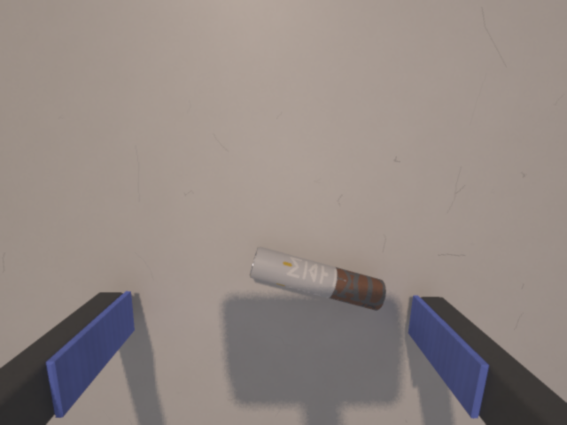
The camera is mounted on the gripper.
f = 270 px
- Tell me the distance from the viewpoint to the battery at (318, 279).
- About 8.6 centimetres.
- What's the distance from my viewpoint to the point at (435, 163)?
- That's 8.8 centimetres.
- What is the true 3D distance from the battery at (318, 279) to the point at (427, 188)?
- ~4.7 centimetres
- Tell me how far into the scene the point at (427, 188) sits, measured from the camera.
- Roughly 9.0 centimetres from the viewpoint.
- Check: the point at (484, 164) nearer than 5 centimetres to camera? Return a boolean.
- False
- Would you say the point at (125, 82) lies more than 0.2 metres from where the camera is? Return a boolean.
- False
